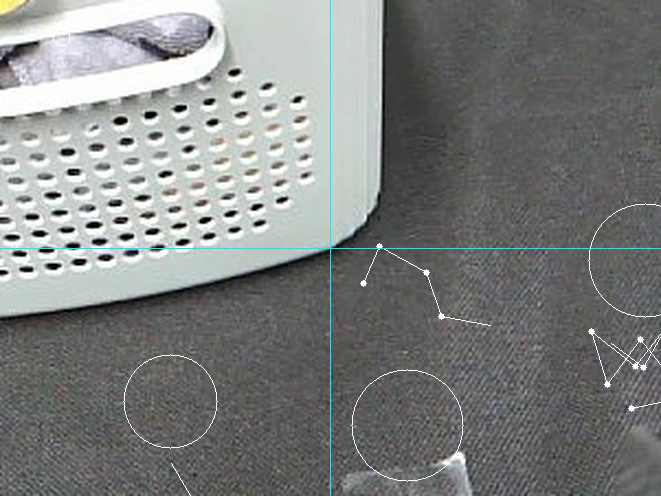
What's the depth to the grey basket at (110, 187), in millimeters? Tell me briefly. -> Roughly 390 mm.
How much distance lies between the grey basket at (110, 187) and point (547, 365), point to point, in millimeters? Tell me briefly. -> The distance is about 179 mm.
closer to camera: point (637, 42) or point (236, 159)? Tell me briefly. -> Point (236, 159) sits closer.
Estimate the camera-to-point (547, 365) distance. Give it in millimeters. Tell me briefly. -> Somewhere near 421 mm.
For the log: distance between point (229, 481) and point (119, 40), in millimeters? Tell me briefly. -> It comes to 164 mm.
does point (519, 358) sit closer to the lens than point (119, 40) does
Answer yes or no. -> no
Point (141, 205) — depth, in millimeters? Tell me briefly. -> Maybe 401 mm.
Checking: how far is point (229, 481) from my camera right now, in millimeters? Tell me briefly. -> About 398 mm.
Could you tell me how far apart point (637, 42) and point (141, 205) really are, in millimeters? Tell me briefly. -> Roughly 268 mm in a straight line.
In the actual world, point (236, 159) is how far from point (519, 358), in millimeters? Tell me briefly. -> roughly 134 mm
